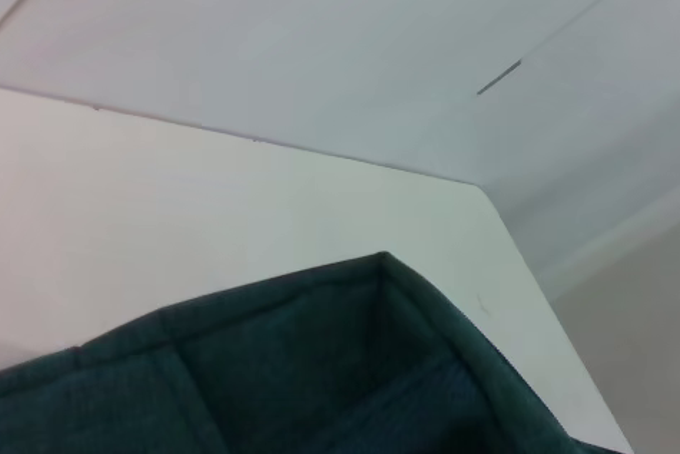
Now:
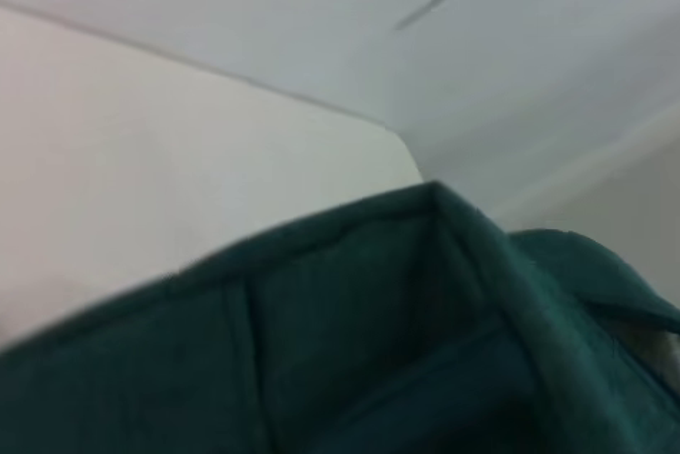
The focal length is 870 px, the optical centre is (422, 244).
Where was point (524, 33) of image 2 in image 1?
[600, 90]
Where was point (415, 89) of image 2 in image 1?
[497, 149]
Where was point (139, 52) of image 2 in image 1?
[246, 143]
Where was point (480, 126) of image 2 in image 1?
[563, 177]
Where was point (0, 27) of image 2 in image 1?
[129, 137]
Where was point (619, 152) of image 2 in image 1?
out of view
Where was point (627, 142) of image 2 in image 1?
out of view
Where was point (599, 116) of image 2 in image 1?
out of view
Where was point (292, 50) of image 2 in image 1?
[381, 128]
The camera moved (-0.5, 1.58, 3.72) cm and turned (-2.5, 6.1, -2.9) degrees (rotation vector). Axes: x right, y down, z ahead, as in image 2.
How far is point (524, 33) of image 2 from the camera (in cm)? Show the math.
Match in image 1: (600, 90)
Lens distortion: small
Without the rotation = (600, 90) rotated by (2.5, -6.1, 2.9) degrees = (515, 60)
Shift in y = 60 - 33 = 27 px
Pixels from centre = 60 - 244 = -184 px
Depth = (focal length * move down - pixels from centre * move ahead) / shift = (870 * 1.58 - (-184) * 3.72) / 27 = (1374.6 - (-684.48)) / 27 = 2059.08 / 27 = 76.3 cm
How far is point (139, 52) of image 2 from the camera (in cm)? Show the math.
Match in image 1: (246, 143)
Lens distortion: small
Without the rotation = (246, 143) rotated by (2.5, -6.1, 2.9) degrees = (152, 89)
Shift in y = 89 - 52 = 37 px
Pixels from centre = 89 - 244 = -155 px
Depth = (focal length * move down - pixels from centre * move ahead) / shift = (870 * 1.58 - (-155) * 3.72) / 37 = (1374.6 - (-576.6)) / 37 = 1951.2 / 37 = 52.7 cm
